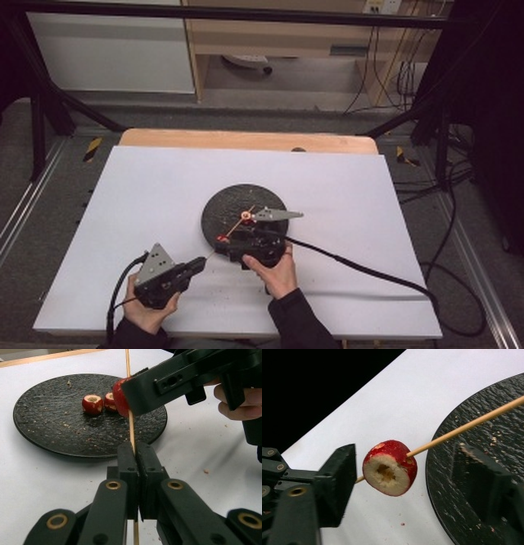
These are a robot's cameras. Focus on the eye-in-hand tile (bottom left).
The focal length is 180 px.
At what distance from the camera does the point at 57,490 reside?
0.171m

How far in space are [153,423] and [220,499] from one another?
4.76 inches

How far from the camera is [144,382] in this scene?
115 millimetres

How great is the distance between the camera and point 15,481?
0.170m

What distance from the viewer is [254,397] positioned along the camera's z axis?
0.556 ft

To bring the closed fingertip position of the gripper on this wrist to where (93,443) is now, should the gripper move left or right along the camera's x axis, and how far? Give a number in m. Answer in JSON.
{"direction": "left", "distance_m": 0.044}

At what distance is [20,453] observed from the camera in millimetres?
196

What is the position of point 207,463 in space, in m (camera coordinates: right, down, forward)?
(0.095, 0.021, 0.231)

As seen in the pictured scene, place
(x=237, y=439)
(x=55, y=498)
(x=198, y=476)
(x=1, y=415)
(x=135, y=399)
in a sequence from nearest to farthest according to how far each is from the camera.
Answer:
(x=135, y=399), (x=55, y=498), (x=198, y=476), (x=1, y=415), (x=237, y=439)

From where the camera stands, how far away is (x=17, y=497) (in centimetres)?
15.9

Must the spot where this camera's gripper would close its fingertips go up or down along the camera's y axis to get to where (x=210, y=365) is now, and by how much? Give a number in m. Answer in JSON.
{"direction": "up", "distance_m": 0.057}

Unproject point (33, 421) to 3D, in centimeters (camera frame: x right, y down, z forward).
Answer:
(-12.2, -3.2, 21.3)

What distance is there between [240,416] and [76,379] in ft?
0.832

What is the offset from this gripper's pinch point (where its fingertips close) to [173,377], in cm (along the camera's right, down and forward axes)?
(2.8, -5.2, 0.2)

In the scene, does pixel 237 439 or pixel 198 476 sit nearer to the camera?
pixel 198 476

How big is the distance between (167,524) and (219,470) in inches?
7.06

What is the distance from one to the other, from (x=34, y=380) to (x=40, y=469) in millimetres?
225

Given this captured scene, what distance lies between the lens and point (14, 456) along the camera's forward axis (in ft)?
0.630

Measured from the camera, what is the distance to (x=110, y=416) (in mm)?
259

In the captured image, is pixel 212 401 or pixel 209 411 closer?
pixel 209 411

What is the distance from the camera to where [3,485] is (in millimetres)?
165

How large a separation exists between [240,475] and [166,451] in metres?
0.090

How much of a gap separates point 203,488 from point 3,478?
213 millimetres

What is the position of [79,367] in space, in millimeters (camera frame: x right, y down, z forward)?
(-118, -181, 392)

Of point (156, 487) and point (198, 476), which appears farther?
point (198, 476)

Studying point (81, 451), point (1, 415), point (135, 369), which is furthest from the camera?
point (135, 369)

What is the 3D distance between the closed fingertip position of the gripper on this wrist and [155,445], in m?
0.133
